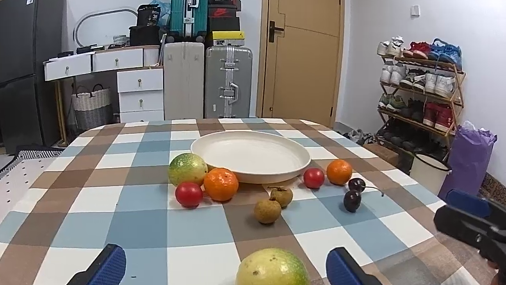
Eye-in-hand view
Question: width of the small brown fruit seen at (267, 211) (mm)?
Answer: Maybe 29 mm.

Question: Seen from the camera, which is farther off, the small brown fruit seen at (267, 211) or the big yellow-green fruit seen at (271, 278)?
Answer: I'd go with the small brown fruit.

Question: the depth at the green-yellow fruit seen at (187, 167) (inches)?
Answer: The camera is 11.5 in from the green-yellow fruit seen at (187, 167).

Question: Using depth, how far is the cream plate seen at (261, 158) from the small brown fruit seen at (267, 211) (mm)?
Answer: The distance is about 182 mm.

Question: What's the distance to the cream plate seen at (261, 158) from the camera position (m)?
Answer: I'd say 0.416 m.

